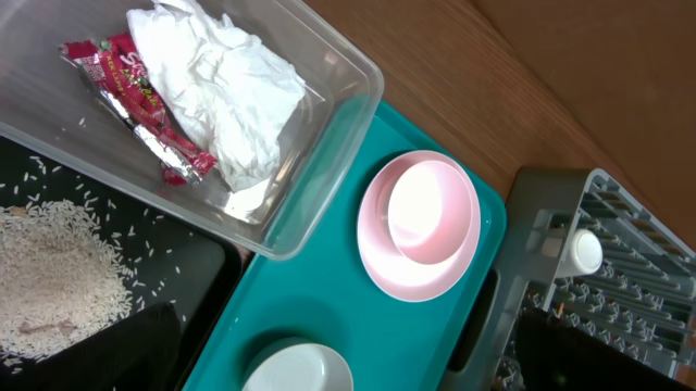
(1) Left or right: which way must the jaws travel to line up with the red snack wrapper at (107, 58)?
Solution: Pretty sure it's left.
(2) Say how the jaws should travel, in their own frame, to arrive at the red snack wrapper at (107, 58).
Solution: Shift 18.8 centimeters to the left, 4.9 centimeters up and 22.0 centimeters forward.
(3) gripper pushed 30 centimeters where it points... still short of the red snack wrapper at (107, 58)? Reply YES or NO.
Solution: NO.
